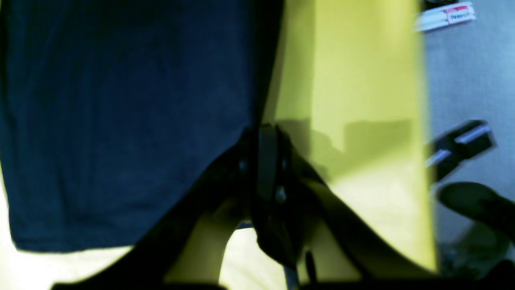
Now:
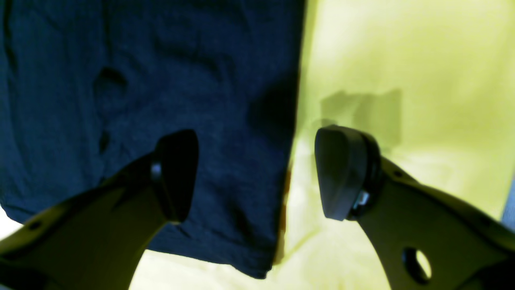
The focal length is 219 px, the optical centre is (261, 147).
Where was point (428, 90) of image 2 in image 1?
[332, 71]
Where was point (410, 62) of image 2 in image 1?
[314, 57]
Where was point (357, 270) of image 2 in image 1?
hidden
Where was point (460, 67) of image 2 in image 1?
[346, 51]
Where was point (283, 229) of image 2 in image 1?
hidden
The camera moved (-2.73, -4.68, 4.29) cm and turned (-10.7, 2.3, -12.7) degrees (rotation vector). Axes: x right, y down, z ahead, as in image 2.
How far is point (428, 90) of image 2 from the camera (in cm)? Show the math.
Match in image 1: (332, 71)
Lens distortion: small
Without the rotation = (332, 71) rotated by (10.7, -2.3, 12.7) degrees = (348, 42)
Parallax in x = 348 - 428 = -80 px
Pixels from centre = 348 - 261 = 87 px
Depth = (focal length * move right - pixels from centre * move ahead) / parallax = (219 * (-2.73) - 87 * 4.29) / (-80) = (-597.87 - 373.23) / (-80) = -971.1 / (-80) = 12.1 cm
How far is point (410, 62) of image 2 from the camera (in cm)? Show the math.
Match in image 1: (314, 57)
Lens distortion: small
Without the rotation = (314, 57) rotated by (10.7, -2.3, 12.7) degrees = (334, 21)
Parallax in x = 334 - 410 = -76 px
Pixels from centre = 334 - 261 = 73 px
Depth = (focal length * move right - pixels from centre * move ahead) / parallax = (219 * (-2.73) - 73 * 4.29) / (-76) = (-597.87 - 313.17) / (-76) = -911.04 / (-76) = 12.0 cm
